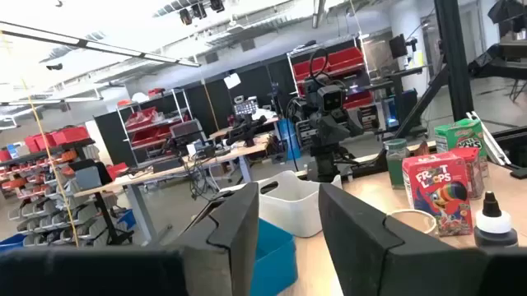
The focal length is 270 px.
**What is the depth gap between the gripper fingertips and the red cereal box at x=434, y=173, along the approach direction only? Report lengths in millimetres. Just the number.**
269

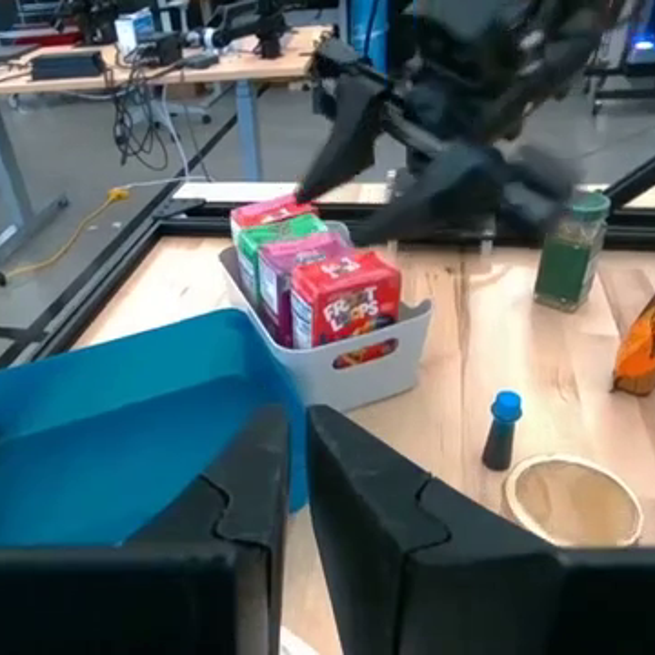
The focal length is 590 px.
**What is the depth gap between the gripper fingertips and the tray at x=86, y=430, along the approach direction only? Report lengths in millimetres. Just the number.**
362

